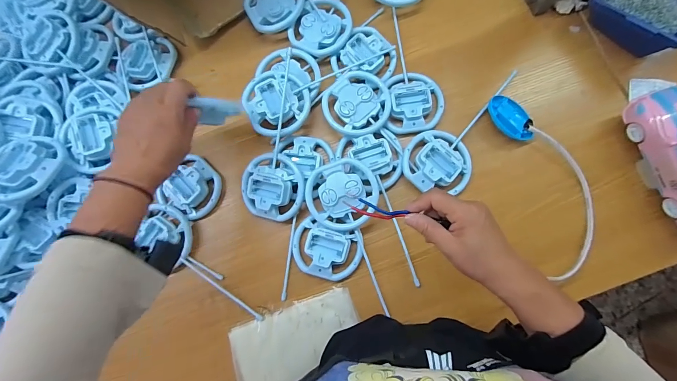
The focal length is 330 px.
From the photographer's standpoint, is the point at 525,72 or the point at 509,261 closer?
the point at 509,261

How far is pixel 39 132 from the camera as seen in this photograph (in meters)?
0.497

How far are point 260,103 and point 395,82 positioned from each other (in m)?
0.211

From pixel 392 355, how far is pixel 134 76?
0.575 m

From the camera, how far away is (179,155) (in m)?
0.369

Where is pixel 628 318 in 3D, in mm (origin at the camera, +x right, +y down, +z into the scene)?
(922, 408, 1018)

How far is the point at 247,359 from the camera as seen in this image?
0.479 metres

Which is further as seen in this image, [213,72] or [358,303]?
[213,72]

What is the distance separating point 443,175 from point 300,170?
0.686ft

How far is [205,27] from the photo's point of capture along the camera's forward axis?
539mm

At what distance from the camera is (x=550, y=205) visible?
463 mm

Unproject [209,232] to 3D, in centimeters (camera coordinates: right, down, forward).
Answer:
(-20.7, 6.8, 52.6)

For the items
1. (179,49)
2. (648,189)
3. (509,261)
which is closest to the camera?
(509,261)

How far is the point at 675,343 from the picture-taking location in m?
0.907

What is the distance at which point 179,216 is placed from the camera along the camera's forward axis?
0.509 meters

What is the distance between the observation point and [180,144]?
1.201 ft

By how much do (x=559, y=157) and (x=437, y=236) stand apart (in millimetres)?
286

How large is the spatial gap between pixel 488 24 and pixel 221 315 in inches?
24.86

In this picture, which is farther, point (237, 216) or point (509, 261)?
point (237, 216)

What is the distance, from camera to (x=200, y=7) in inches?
21.56

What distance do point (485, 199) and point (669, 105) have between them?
247 millimetres

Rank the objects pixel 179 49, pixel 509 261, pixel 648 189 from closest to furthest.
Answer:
1. pixel 509 261
2. pixel 648 189
3. pixel 179 49

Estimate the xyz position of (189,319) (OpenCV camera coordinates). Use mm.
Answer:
(-225, 195, 493)
